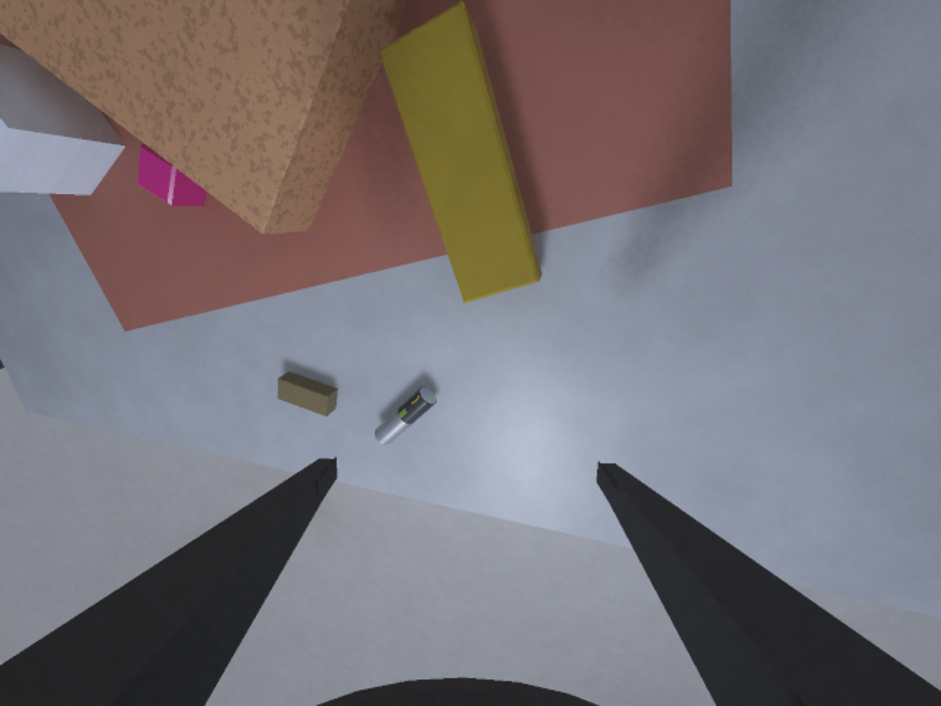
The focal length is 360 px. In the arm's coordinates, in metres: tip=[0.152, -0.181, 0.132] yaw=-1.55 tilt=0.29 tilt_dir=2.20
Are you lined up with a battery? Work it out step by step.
Battery: at (405, 415)
Where the gripper would land: (501, 379)
Offset right in the picture ≈ -0.059 m
Offset up in the picture ≈ -0.026 m
Picture right, in the arm's axes = (cos(yaw), sin(yaw)) = (cos(-1.55), sin(-1.55)) = (0.021, -1.000)
Picture up, in the arm's axes = (-sin(yaw), cos(yaw)) = (1.000, 0.021)
Move = offset right × picture right + offset up × picture up = -0.059 × (0.021, -1.000) + (-0.026) × (1.000, 0.021) = (-0.027, 0.058) m
Goal = tip + move = (0.152, -0.181) + (-0.027, 0.058) = (0.125, -0.123) m
Length of the move = √((-0.027)² + 0.058²) = 0.064 m
Lined up (within 0.02 m)? 0.064 ≥ 0.02, so no
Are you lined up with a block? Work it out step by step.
Block: at (462, 153)
Where the gripper would land: (501, 379)
Offset right in the picture ≈ -0.018 m
Offset up in the picture ≈ 0.118 m
Picture right, in the arm's axes = (cos(yaw), sin(yaw)) = (cos(-1.55), sin(-1.55)) = (0.021, -1.000)
Picture up, in the arm's axes = (-sin(yaw), cos(yaw)) = (1.000, 0.021)
Move = offset right × picture right + offset up × picture up = -0.018 × (0.021, -1.000) + 0.118 × (1.000, 0.021) = (0.118, 0.020) m
Goal = tip + move = (0.152, -0.181) + (0.118, 0.020) = (0.270, -0.161) m
Length of the move = √(0.118² + 0.020²) = 0.120 m
Lined up (within 0.02 m)? 0.120 ≥ 0.02, so no
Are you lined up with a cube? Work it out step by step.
Cube: at (49, 131)
Where the gripper would land: (501, 379)
Offset right in the picture ≈ -0.242 m
Offset up in the picture ≈ 0.132 m
Picture right, in the arm's axes = (cos(yaw), sin(yaw)) = (cos(-1.55), sin(-1.55)) = (0.021, -1.000)
Picture up, in the arm's axes = (-sin(yaw), cos(yaw)) = (1.000, 0.021)
Move = offset right × picture right + offset up × picture up = -0.242 × (0.021, -1.000) + 0.132 × (1.000, 0.021) = (0.127, 0.245) m
Goal = tip + move = (0.152, -0.181) + (0.127, 0.245) = (0.279, 0.064) m
Length of the move = √(0.127² + 0.245²) = 0.276 m
Lined up (within 0.02 m)? 0.276 ≥ 0.02, so no
